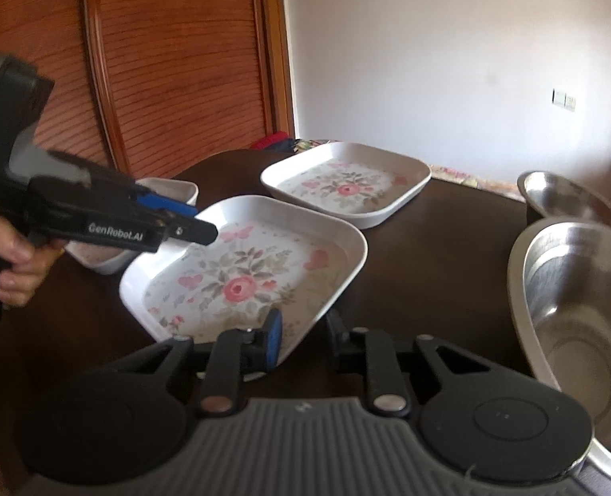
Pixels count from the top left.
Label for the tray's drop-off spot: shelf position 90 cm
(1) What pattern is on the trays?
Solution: Pink flowers with grey leaves
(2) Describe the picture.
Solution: A black gripper is held at the edge of a white tray on a dark table, with another tray, metal bowls and slatted wooden panels around it, and a second gripper's jaws in the foreground.
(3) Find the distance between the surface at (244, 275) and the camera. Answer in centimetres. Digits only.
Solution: 19.7
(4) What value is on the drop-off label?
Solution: The drop-off label says 90 cm.
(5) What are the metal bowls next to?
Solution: The metal bowls are next to the white trays, on the right side of the dark table.
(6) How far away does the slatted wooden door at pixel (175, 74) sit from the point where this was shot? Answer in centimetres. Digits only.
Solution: 74.0
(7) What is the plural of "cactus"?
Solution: Cacti or cactuses
